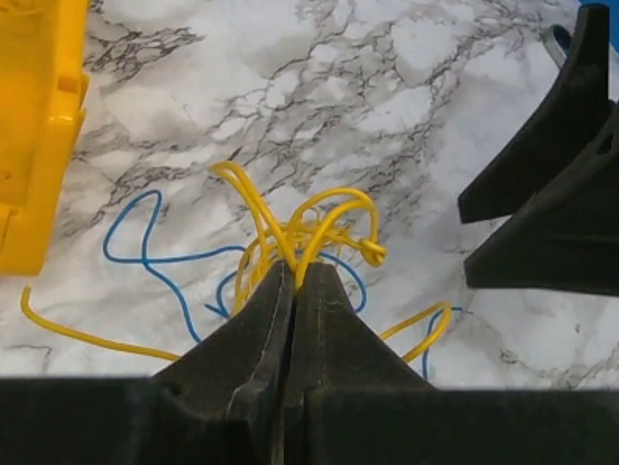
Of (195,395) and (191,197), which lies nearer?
(195,395)

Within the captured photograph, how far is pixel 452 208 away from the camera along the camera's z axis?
1.280ft

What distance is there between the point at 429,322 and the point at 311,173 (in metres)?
0.108

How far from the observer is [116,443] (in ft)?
0.109

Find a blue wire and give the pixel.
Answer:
[148, 266]

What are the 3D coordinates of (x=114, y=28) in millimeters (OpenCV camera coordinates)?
(-106, -111, 329)

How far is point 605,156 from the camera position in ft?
0.711

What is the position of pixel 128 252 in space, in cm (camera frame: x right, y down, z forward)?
(-8.4, 0.9, 28.9)

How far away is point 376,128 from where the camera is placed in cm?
38.7

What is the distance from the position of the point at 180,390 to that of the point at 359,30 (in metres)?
0.378

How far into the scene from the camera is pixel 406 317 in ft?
1.126

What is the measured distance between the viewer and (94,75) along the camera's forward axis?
31.4cm

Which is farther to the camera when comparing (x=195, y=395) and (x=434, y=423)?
(x=195, y=395)

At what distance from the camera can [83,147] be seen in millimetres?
298

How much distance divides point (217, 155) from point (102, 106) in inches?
2.48

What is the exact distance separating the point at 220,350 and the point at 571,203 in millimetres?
185

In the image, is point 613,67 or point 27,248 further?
point 613,67

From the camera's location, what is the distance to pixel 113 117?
31.0cm
